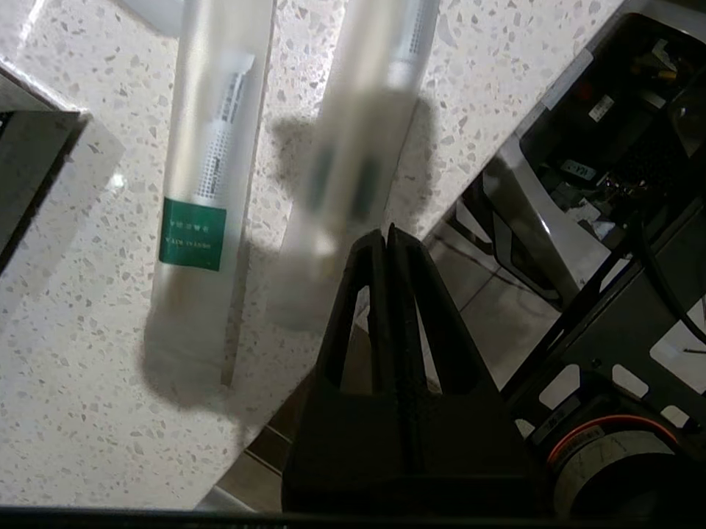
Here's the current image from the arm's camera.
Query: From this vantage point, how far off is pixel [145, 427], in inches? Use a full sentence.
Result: Pixel [145, 427] appears at a camera distance of 9.6 inches.
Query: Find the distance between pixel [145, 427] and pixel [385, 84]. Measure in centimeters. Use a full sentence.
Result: Measured in 3D, the distance from pixel [145, 427] to pixel [385, 84] is 20.3 centimeters.
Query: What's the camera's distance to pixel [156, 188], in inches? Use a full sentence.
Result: The depth of pixel [156, 188] is 8.4 inches.
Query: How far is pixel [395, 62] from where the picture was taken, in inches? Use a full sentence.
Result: Pixel [395, 62] appears at a camera distance of 7.5 inches.
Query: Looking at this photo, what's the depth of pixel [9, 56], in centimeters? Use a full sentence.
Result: Seen from the camera, pixel [9, 56] lies at a depth of 20.1 centimeters.
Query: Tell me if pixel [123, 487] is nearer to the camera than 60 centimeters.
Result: yep
